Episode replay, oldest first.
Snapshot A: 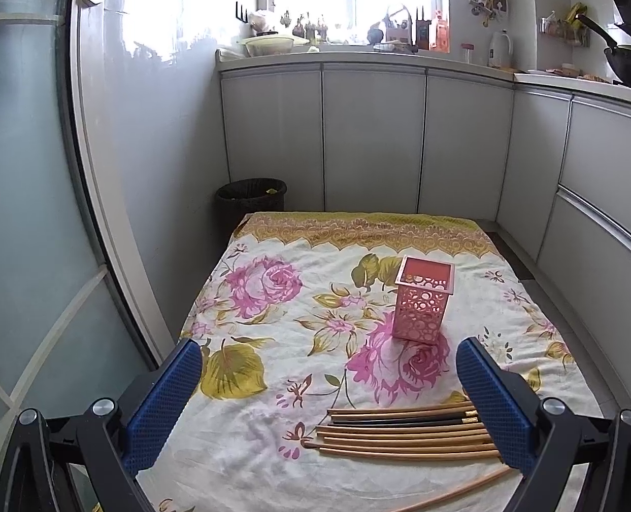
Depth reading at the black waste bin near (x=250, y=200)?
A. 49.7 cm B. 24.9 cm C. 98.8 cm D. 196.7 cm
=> C
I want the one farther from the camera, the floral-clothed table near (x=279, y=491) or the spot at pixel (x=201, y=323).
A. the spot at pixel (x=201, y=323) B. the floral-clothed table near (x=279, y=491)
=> A
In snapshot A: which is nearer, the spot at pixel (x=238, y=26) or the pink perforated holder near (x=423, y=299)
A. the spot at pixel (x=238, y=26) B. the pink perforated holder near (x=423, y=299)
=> B
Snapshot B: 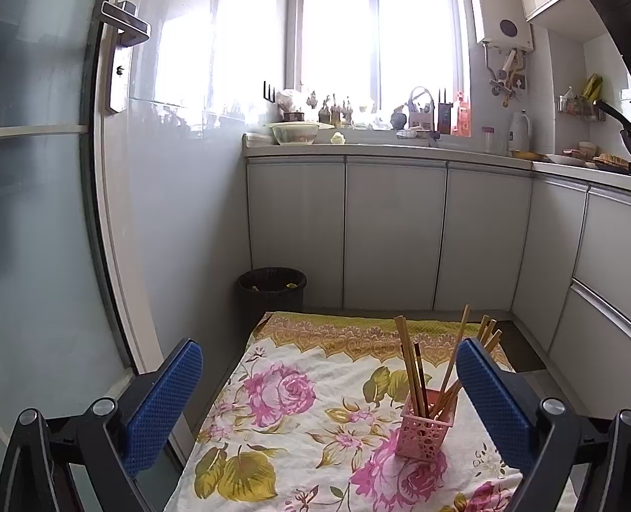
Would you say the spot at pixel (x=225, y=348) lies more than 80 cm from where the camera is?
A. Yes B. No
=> A
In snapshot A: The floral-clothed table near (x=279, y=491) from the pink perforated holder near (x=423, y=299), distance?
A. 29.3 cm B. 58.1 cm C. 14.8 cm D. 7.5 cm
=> A
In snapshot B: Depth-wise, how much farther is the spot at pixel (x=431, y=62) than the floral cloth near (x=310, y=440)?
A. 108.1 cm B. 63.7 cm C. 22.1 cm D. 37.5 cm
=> A
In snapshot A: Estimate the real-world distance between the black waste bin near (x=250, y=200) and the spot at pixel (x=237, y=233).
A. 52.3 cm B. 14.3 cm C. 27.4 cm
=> C
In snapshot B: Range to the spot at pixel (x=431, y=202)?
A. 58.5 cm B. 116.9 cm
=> B
